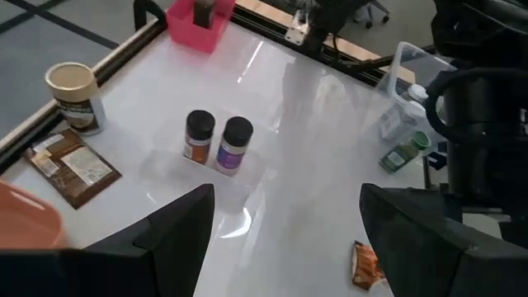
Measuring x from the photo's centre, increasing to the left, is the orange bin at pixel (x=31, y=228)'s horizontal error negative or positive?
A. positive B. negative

A

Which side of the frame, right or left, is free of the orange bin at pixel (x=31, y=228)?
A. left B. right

B

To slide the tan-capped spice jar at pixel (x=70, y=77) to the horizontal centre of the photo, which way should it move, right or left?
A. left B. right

B

